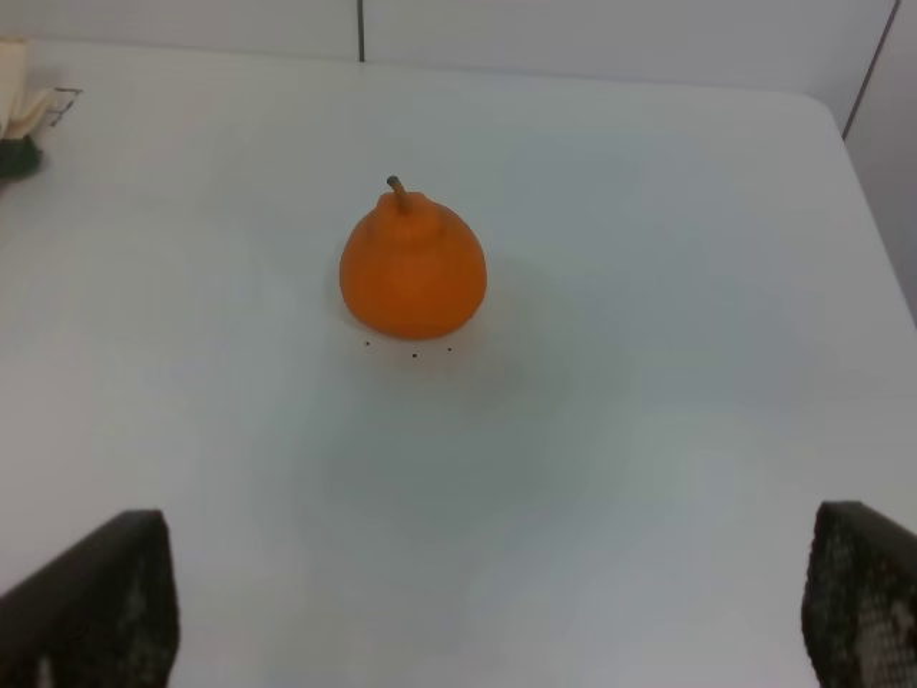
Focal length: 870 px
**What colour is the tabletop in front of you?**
The tabletop is white.

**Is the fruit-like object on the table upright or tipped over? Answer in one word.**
Upright

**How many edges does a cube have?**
A cube has twelve edges.

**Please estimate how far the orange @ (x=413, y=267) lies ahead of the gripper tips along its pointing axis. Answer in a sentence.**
Only counting the approach direction, the orange @ (x=413, y=267) is forward of the fingertip plane by 13.4 in.

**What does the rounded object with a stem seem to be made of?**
It seems to be made of smooth plastic or a similar moulded material.

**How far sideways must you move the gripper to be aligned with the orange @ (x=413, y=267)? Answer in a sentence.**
The side-to-side move that centers the gripper on the orange @ (x=413, y=267) is 0.7 in to the left.

